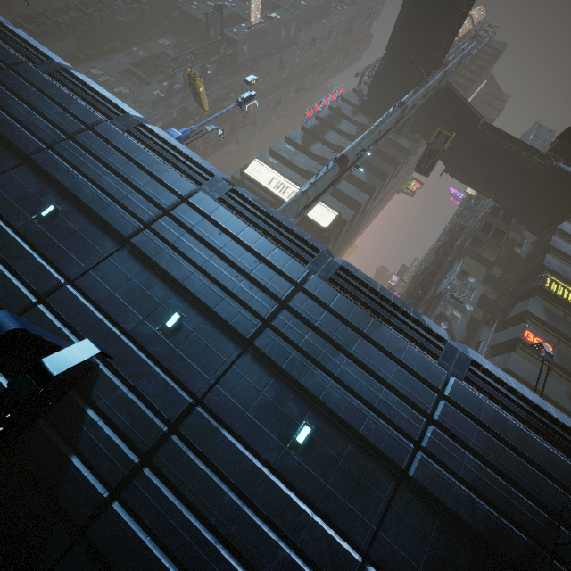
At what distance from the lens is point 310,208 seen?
18266mm

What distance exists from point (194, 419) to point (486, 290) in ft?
96.9

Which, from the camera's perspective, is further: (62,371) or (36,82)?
(36,82)

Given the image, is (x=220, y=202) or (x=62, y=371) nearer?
(x=62, y=371)

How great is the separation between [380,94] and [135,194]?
32.3 meters

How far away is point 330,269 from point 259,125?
178ft

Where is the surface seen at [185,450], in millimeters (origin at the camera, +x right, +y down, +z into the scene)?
(-2745, 4502, 7809)

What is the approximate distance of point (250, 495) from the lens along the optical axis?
753cm

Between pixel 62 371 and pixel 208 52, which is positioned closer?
pixel 62 371

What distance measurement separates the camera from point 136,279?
396 inches

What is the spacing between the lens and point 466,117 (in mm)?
27312

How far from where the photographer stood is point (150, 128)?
14094mm

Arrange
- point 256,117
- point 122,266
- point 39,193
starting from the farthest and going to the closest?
point 256,117 → point 39,193 → point 122,266

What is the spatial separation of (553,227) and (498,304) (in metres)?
9.50

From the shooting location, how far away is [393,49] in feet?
95.0

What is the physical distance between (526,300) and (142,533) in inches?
1188

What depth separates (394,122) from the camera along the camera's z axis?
884 inches

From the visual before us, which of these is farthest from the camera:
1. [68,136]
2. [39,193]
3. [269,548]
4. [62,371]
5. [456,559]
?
[68,136]

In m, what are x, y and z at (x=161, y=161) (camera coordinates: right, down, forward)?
(-5.74, -5.74, 13.16)

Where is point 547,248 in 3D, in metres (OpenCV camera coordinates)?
(25.47, -3.60, 27.77)

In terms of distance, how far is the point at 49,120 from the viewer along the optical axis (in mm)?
12773

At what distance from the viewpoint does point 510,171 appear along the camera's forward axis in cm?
2712

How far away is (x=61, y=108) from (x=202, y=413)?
50.6ft
